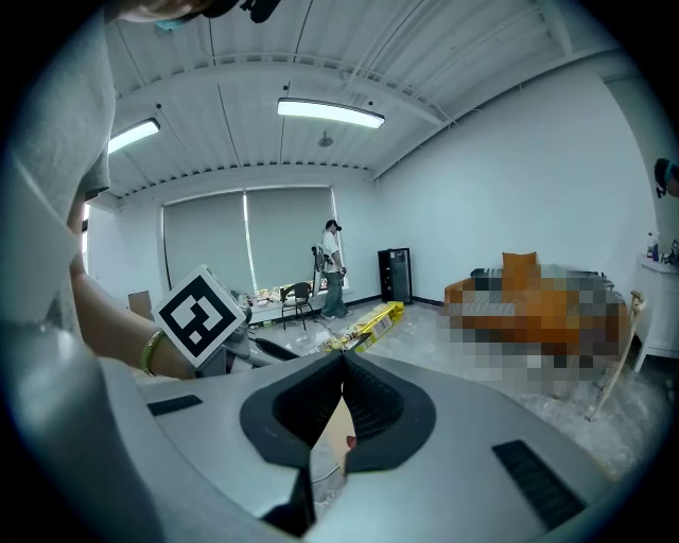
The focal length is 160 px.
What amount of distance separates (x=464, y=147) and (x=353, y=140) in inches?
65.37

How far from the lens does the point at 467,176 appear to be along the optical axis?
5.186 ft

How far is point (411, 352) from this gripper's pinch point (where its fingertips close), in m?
1.633

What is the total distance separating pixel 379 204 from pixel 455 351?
10.204 feet

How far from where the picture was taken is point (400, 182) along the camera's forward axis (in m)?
2.673

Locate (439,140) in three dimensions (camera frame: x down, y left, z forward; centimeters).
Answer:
(-197.7, -144.6, 175.1)

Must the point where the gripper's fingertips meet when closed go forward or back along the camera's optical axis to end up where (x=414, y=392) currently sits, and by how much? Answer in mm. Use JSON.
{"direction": "back", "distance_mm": 43}

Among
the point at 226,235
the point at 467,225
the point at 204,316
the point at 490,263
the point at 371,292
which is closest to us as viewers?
the point at 204,316

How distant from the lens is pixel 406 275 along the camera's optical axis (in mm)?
2748

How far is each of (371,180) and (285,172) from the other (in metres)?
1.850

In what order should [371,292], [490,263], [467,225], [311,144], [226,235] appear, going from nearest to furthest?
1. [490,263]
2. [467,225]
3. [311,144]
4. [226,235]
5. [371,292]

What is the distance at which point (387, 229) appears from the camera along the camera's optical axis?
10.668 ft

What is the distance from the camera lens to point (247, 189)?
248.1 cm

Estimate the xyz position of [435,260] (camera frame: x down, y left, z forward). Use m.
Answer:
(-0.199, -1.474, 2.326)

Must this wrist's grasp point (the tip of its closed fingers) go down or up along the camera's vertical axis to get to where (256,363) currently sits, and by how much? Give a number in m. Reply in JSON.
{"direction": "down", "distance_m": 0.038}

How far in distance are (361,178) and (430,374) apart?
376.6 centimetres

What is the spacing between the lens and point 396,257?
2.734m

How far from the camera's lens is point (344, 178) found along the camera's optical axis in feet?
10.006

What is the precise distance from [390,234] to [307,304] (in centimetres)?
215.6

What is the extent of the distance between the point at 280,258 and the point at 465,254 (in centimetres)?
298.6

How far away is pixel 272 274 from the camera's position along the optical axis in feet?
9.164

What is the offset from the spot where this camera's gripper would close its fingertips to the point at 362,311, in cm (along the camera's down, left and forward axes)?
(63.8, -35.7, 269.7)

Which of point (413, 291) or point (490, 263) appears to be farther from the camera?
point (413, 291)

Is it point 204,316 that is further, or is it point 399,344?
point 399,344

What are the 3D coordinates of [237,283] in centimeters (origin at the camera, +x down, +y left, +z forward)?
(19.6, 190.5, 257.0)

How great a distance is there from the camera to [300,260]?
2.968 metres

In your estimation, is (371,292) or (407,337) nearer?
(407,337)
